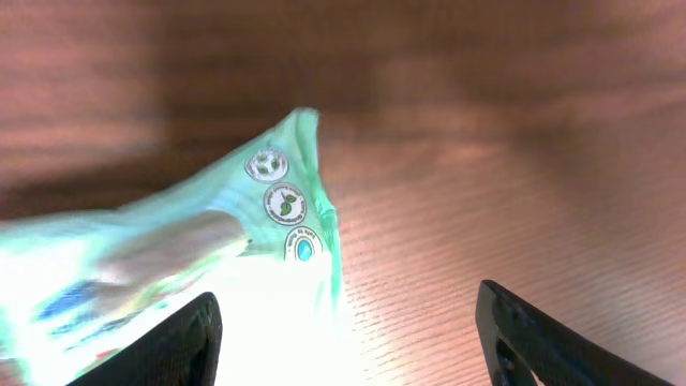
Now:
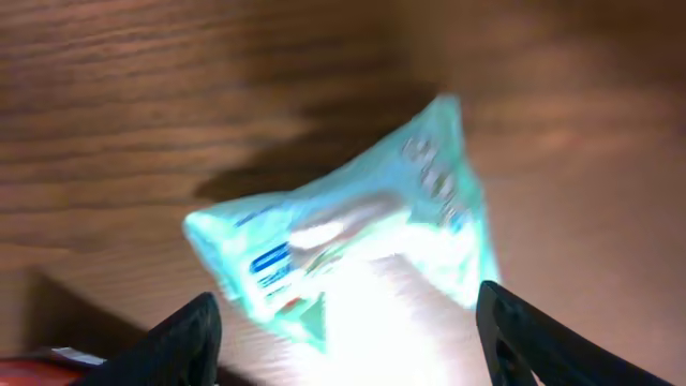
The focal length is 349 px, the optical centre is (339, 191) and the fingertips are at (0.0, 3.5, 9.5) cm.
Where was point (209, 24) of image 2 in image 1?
out of view
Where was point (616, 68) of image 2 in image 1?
[461, 83]
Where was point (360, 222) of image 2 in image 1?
[188, 253]
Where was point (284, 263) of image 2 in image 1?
[87, 308]
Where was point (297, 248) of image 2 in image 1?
[106, 286]
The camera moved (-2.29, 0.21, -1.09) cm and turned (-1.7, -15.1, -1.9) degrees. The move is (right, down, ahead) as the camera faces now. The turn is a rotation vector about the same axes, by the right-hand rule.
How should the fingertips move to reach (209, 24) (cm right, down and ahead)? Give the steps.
Same point in image 1: out of view, so can't triangulate
Depth by eye ≈ 15.3 cm
Right of the camera = (x - centre x) × depth / focal length = (209 - 339) × 15.3 / 349 = -5.7 cm
Down from the camera = (y - centre y) × depth / focal length = (24 - 191) × 15.3 / 349 = -7.3 cm
Offset = (right, down, depth) - fingertips = (-5.7, -7.3, 15.3) - (0.0, 3.5, 9.5) = (-5.7, -10.8, 5.8) cm
Between the fingers? no
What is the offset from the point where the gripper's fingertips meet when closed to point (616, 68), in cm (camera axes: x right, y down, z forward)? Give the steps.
Same point in image 1: (461, 83)
Lens distortion: small, but the parallax is too slight for a reliable depth
Depth by eye ≈ 15.8 cm
Right of the camera ≈ 12.7 cm
Down from the camera ≈ -5.7 cm
Offset = (right, down, depth) - fingertips = (12.7, -5.7, 15.8) - (0.0, 3.5, 9.5) = (12.7, -9.2, 6.3) cm
Between the fingers? no
